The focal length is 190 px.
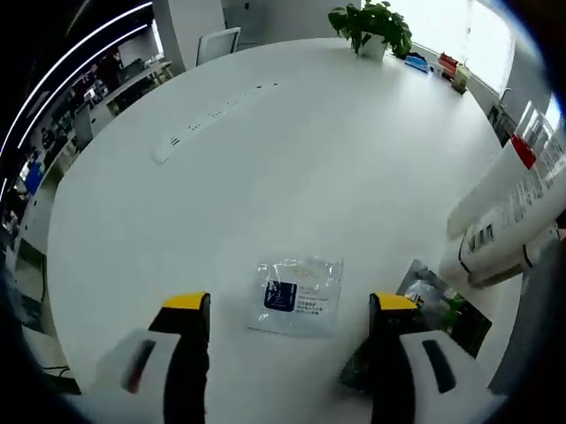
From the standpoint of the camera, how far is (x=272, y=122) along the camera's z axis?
0.244 m

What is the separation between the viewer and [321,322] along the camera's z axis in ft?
0.392

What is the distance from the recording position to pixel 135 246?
0.156 metres

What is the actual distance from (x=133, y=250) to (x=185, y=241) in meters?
0.076

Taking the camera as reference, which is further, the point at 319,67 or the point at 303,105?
the point at 319,67

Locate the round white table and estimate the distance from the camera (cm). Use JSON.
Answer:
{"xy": [292, 159], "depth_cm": 20.2}

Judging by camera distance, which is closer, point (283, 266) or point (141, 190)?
point (283, 266)

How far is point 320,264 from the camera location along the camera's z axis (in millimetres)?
143

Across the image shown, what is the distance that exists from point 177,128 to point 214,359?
0.337 meters

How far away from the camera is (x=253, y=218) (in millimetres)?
167

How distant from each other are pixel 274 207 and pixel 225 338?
123 millimetres

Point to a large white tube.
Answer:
(508, 208)

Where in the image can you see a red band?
(523, 152)

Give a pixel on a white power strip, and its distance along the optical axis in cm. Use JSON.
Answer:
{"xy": [172, 146], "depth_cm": 23.8}

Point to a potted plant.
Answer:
[371,26]

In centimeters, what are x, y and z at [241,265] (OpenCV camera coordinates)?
(-3.7, 4.4, 14.5)

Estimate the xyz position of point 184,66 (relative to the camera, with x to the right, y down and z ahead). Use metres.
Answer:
(-1.287, -1.822, 1.539)

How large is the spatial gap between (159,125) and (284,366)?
16.76 inches

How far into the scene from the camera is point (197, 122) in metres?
0.266

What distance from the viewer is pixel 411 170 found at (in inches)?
7.47

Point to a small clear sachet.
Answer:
(299, 296)

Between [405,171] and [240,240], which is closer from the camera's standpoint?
[240,240]

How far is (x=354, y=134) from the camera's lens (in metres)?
0.224
